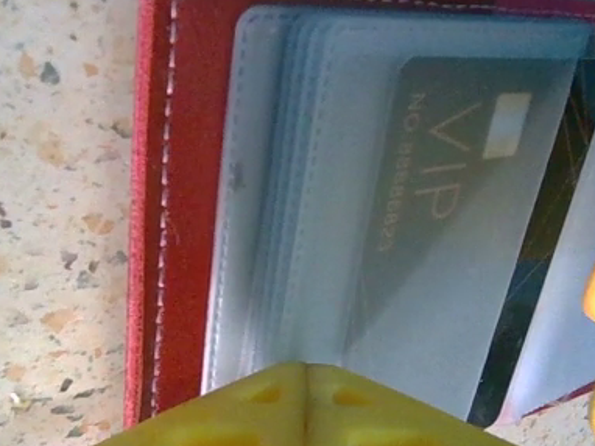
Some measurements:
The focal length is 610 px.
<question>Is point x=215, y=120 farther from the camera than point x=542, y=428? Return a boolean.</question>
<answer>False</answer>
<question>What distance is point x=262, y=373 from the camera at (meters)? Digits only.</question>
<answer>0.086</answer>
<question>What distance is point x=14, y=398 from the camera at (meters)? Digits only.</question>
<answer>0.086</answer>
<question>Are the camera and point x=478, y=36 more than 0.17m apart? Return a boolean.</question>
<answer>False</answer>
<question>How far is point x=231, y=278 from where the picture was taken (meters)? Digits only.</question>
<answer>0.086</answer>
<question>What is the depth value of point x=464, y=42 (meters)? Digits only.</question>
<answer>0.084</answer>
